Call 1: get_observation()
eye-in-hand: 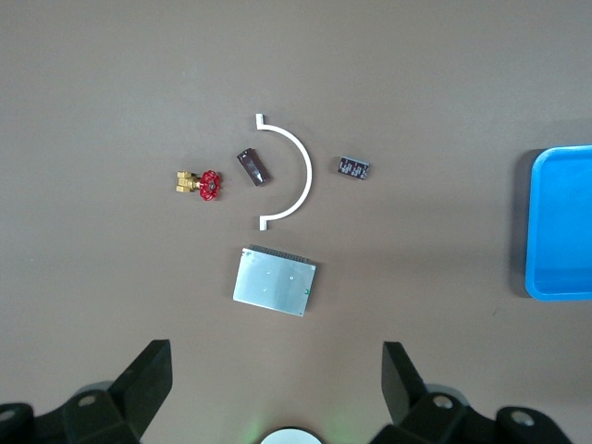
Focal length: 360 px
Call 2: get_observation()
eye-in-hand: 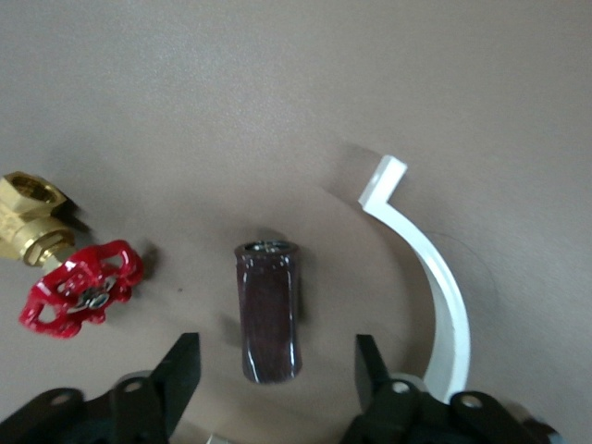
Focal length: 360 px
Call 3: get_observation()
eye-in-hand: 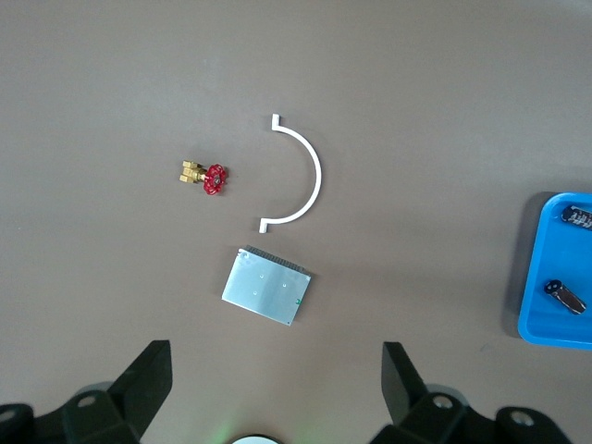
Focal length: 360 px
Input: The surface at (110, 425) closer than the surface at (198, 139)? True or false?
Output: True.
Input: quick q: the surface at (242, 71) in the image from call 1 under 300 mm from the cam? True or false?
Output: False.
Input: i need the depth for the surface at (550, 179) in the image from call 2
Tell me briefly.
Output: That's 172 mm.
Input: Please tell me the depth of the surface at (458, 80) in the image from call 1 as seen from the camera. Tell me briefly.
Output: About 588 mm from the camera.
